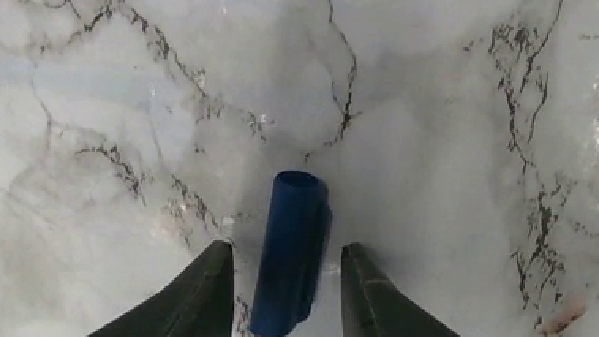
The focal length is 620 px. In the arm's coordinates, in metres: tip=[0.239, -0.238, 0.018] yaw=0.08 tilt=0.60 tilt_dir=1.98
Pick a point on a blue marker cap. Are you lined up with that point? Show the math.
Blue marker cap: at (299, 204)
Where the gripper would land if it went straight down: (289, 258)
Offset right in the image ≈ 0.003 m
Offset up in the image ≈ 0.015 m
Image right, in the arm's axes = (cos(yaw), sin(yaw)) = (cos(0.08), sin(0.08)) = (0.997, 0.080)
Image up, in the arm's axes = (-sin(yaw), cos(yaw)) = (-0.080, 0.997)
Move = offset right × image right + offset up × image up = 0.003 × (0.997, 0.080) + 0.015 × (-0.080, 0.997) = (0.002, 0.015) m
Goal = tip + move = (0.239, -0.238) + (0.002, 0.015) = (0.241, -0.223) m
Length of the move = √(0.002² + 0.015²) = 0.015 m
Lined up (within 0.02 m)? 0.015 < 0.02, so yes
